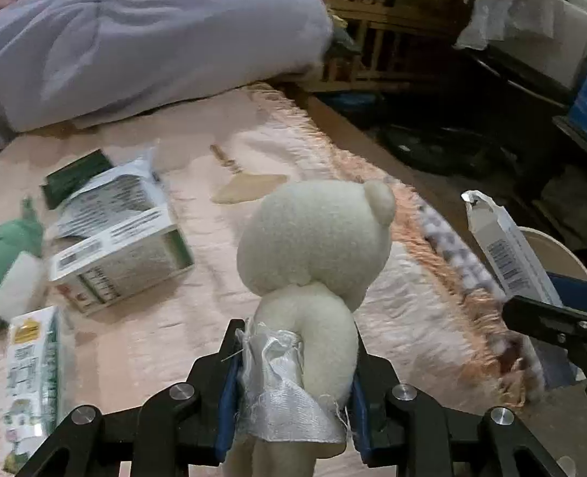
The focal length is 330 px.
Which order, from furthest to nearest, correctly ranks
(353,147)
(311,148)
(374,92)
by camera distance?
(374,92) > (353,147) > (311,148)

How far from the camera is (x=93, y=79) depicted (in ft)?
0.952

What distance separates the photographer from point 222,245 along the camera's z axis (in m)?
0.266

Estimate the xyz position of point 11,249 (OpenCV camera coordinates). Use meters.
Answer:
(-0.244, 0.007, 0.210)

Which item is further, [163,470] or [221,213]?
[221,213]

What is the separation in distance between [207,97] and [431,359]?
368 millimetres

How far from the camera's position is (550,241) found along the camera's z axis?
43.8 centimetres

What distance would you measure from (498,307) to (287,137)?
10.39 inches

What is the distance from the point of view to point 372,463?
6.3 centimetres

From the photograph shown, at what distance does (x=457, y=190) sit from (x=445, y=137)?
31.0cm

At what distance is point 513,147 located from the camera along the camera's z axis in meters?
1.184

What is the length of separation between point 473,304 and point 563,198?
3.244 ft

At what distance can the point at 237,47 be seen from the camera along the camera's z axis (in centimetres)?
32.6

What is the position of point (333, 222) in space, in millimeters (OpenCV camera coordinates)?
(12, -5, 97)

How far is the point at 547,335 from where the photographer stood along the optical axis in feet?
0.387

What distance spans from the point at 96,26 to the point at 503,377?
0.514m

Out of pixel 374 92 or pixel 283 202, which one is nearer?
pixel 283 202

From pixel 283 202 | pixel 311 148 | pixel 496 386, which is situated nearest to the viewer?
pixel 283 202

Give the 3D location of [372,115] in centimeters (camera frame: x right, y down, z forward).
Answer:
(31.1, -48.9, 122.5)

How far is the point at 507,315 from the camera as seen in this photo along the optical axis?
0.462 ft

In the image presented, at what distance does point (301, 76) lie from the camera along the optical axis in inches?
17.06

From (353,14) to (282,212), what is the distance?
1.094 m

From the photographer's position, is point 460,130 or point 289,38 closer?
point 289,38
